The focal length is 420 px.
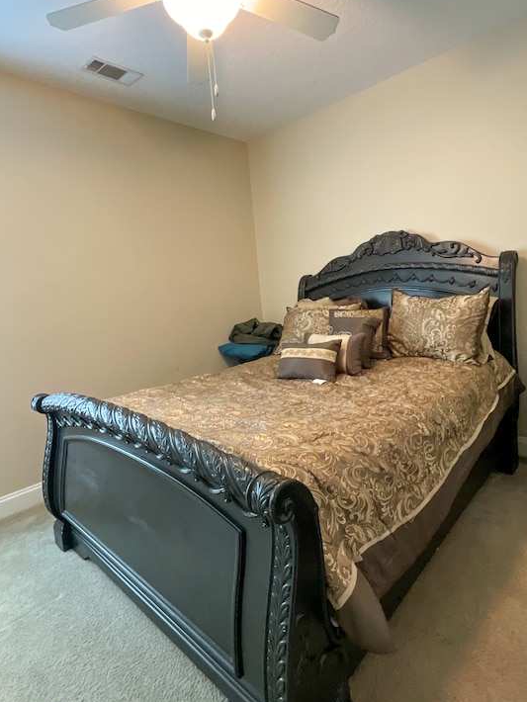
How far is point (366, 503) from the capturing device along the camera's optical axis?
1342mm

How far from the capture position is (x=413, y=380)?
7.20 ft

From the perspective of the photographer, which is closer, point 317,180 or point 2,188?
point 2,188

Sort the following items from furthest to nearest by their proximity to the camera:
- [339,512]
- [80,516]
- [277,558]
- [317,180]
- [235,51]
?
[317,180]
[235,51]
[80,516]
[339,512]
[277,558]

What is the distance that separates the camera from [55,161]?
2.71 metres

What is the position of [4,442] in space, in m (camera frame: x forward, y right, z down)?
(2.66, -1.59, 0.56)

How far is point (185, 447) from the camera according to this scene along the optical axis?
124 cm

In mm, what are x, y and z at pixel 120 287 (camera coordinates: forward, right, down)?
(3081, -1045, -470)

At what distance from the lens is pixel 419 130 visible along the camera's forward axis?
2.82 meters

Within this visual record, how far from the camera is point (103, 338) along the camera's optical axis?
302cm

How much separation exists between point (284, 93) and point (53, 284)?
6.82 feet

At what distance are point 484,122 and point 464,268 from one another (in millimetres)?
900

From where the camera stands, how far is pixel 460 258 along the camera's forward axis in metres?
2.71

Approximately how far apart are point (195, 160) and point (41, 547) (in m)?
2.95

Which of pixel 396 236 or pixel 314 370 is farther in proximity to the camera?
pixel 396 236

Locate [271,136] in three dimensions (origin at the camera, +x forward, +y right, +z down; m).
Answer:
(3.72, 0.07, -1.93)

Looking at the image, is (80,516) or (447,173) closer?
(80,516)

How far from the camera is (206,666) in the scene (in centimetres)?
139

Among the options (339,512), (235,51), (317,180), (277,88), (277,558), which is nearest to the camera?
(277,558)

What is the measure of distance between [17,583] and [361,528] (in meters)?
1.69

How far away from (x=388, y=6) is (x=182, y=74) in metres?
1.26

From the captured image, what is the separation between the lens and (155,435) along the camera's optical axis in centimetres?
136

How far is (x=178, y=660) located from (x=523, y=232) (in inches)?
109
